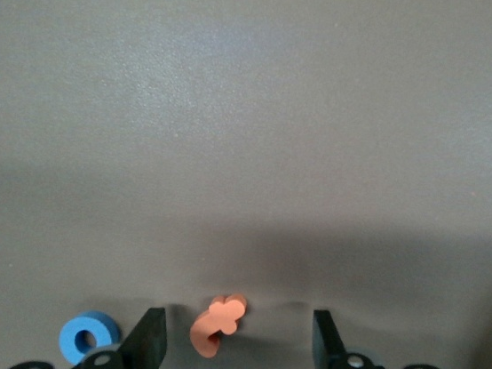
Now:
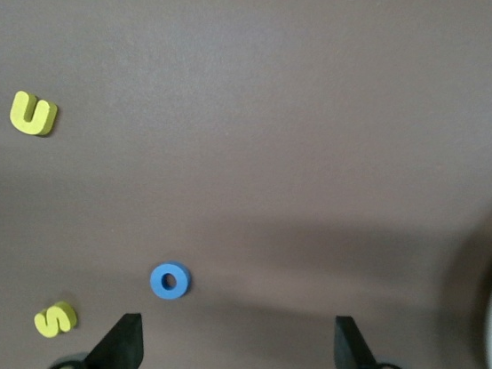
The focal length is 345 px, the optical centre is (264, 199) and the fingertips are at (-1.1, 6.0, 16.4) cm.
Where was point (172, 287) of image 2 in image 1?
[93, 347]
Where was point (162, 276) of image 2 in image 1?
[75, 335]
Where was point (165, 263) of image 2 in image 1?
[81, 316]
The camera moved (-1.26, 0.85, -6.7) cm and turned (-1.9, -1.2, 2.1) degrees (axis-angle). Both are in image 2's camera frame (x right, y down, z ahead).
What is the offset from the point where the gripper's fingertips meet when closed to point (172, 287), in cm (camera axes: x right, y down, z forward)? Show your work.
Same point in image 1: (93, 347)
Lens distortion: small
Without the rotation = (93, 347) rotated by (1.9, 1.2, -2.1) degrees = (109, 338)
Shift in x = 109 - 172 = -63 px
Pixels from centre = 109 - 264 = -155 px
Depth = (focal length * move right - pixels from centre * move ahead) / shift = (345 * (-1.26) - (-155) * (-6.7)) / (-63) = (-434.7 - 1038.5) / (-63) = -1473.2 / (-63) = 23.4 cm
Right of the camera = (x - centre x) * depth / focal length = (172 - 264) * 23.4 / 345 = -6.2 cm
Down from the camera = (y - centre y) * depth / focal length = (287 - 199) * 23.4 / 345 = 6.0 cm
Offset = (right, down, depth) - fingertips = (-6.2, 6.0, 23.4) - (-1.1, 6.0, 16.4) = (-5.1, 0.0, 7.0) cm
If I closed now, would that point be between the fingertips? no
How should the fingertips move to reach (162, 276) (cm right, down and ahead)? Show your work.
Same point in image 1: (75, 335)
Lens distortion: small
Without the rotation = (75, 335) rotated by (1.9, 1.2, -2.1) degrees = (91, 327)
Shift in x = 91 - 162 = -71 px
Pixels from centre = 91 - 264 = -173 px
Depth = (focal length * move right - pixels from centre * move ahead) / shift = (345 * (-1.26) - (-173) * (-6.7)) / (-71) = (-434.7 - 1159.1) / (-71) = -1593.8 / (-71) = 22.4 cm
Right of the camera = (x - centre x) * depth / focal length = (162 - 264) * 22.4 / 345 = -6.6 cm
Down from the camera = (y - centre y) * depth / focal length = (276 - 199) * 22.4 / 345 = 5.0 cm
Offset = (right, down, depth) - fingertips = (-6.6, 5.0, 22.4) - (-1.1, 6.0, 16.4) = (-5.5, -1.0, 6.0) cm
If I closed now, would that point be between the fingertips? no
